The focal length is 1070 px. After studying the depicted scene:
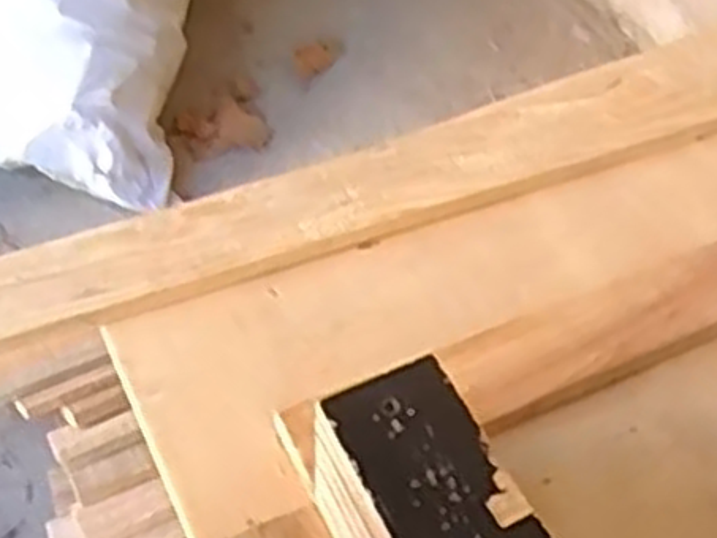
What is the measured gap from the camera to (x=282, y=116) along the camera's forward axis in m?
1.658

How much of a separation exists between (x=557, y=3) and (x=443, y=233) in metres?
1.273

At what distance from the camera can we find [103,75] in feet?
4.473

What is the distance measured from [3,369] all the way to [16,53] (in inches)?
16.73

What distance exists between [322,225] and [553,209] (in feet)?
0.475

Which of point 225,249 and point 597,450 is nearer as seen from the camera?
point 597,450

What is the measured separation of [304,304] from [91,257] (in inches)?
5.07

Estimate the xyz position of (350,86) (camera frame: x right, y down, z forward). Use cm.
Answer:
(-1.3, -29.3, 169.2)

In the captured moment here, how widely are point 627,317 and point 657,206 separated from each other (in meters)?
0.107

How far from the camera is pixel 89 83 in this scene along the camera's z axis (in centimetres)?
135.7

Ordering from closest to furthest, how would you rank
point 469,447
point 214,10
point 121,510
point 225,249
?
point 469,447, point 225,249, point 121,510, point 214,10

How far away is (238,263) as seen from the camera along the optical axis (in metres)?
0.636

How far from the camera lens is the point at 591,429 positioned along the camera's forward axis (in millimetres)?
579

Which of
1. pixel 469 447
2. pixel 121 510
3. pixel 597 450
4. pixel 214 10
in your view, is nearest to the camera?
pixel 469 447

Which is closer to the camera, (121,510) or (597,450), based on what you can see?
(597,450)

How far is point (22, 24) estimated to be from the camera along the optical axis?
1.323 meters

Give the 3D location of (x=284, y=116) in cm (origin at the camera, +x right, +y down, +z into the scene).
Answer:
(-11.7, -24.0, 165.8)

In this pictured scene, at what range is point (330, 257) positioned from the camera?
2.129 ft

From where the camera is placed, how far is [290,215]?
65.4cm

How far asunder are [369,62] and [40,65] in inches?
22.47

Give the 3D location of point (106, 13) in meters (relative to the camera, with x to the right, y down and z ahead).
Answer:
(-0.326, -0.331, 1.361)

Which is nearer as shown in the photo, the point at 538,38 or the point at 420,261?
the point at 420,261

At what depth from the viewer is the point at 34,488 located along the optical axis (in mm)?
1217
